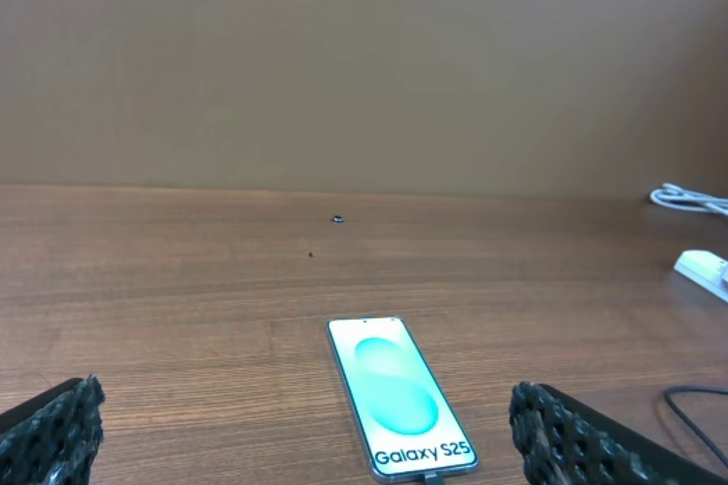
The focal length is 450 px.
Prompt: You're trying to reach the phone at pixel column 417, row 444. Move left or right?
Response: Hmm, right.

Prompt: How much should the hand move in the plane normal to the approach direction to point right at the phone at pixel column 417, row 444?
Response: Go 2.6 in to the right and 6.7 in down.

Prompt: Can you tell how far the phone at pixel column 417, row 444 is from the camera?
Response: 11.3 in.

